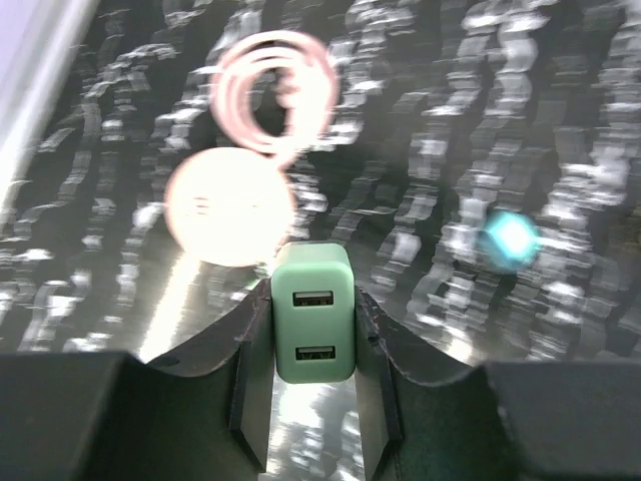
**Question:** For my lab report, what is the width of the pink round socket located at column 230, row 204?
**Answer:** Roughly 10.9 centimetres.

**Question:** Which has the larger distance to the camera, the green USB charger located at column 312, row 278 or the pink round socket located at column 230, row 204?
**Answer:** The pink round socket.

